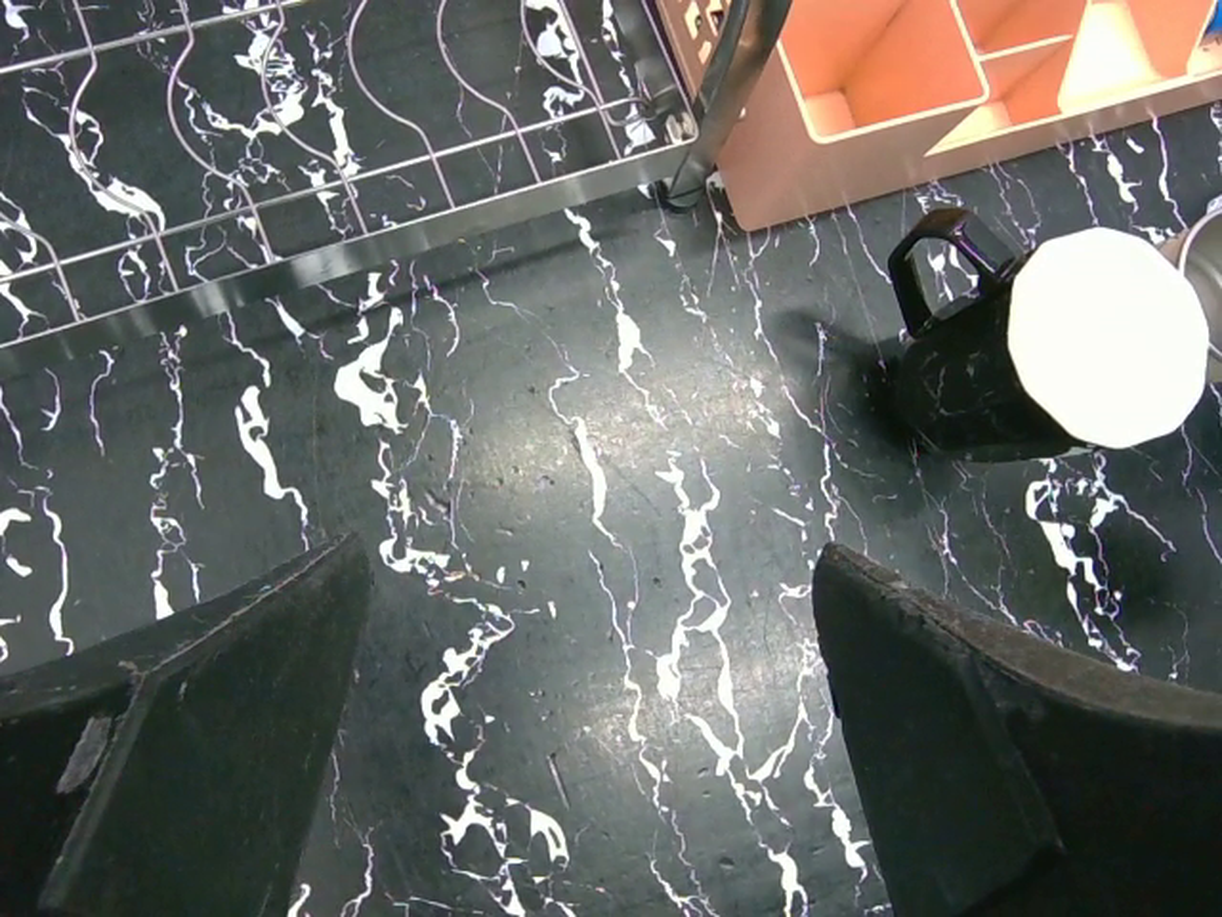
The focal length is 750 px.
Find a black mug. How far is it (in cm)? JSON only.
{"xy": [961, 396], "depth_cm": 31.0}
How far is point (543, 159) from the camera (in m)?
0.369
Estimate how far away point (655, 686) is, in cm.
35.1
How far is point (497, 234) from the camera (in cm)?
36.2
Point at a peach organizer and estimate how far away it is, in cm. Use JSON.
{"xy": [881, 96], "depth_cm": 36.8}
